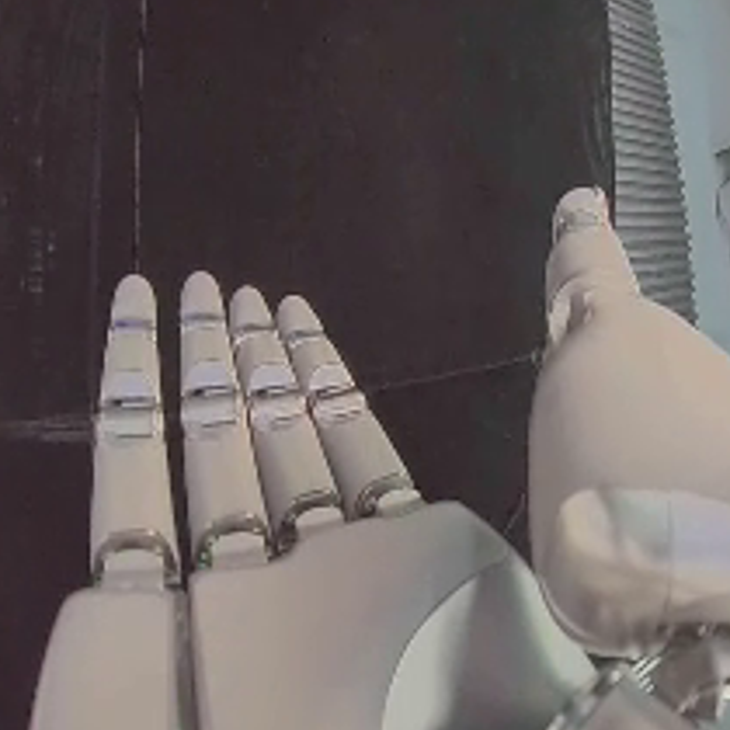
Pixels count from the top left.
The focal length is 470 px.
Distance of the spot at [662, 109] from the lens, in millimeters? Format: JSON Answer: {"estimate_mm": 1300}
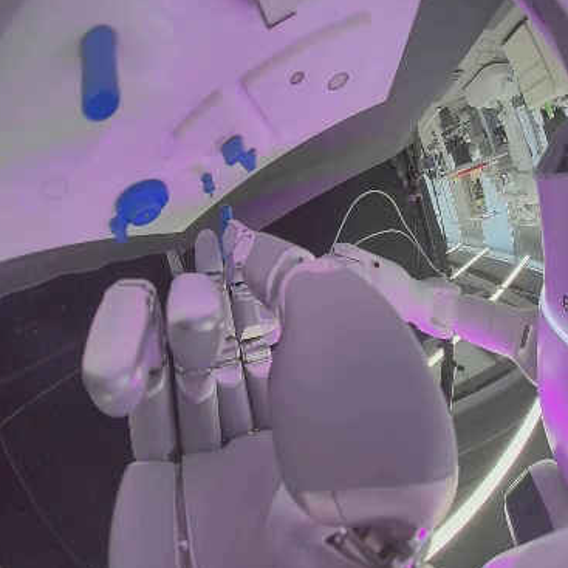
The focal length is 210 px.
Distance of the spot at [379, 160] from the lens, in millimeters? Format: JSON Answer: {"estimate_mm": 558}
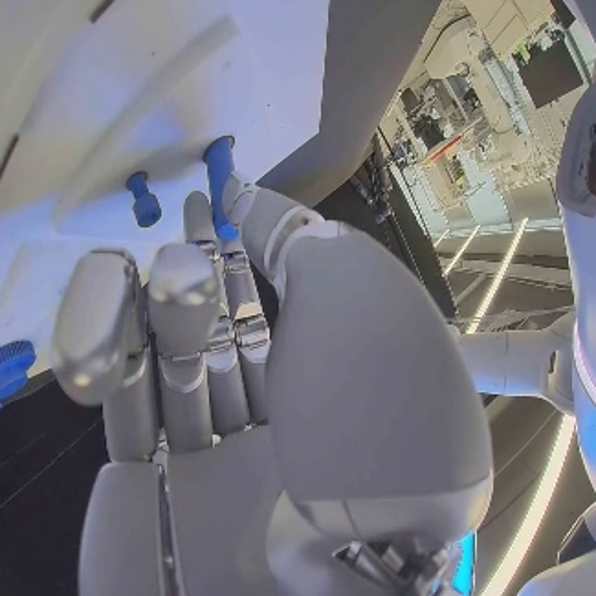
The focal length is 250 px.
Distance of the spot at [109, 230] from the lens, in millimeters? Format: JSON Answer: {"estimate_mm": 119}
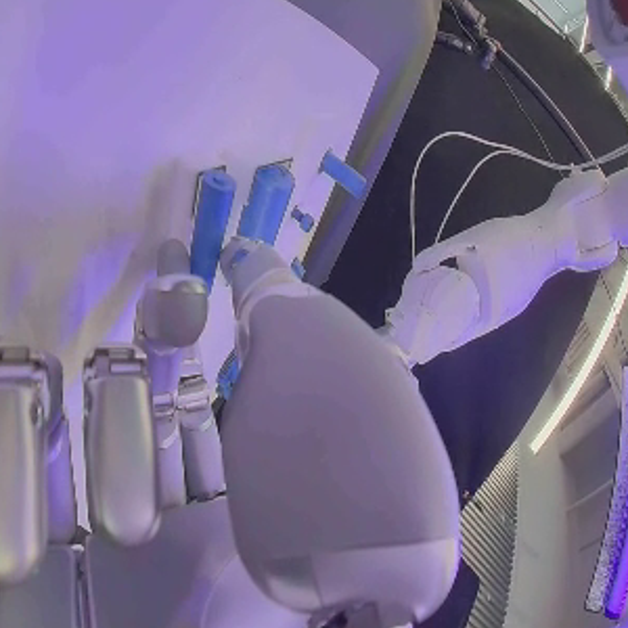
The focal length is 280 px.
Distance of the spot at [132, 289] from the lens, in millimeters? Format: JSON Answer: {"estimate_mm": 114}
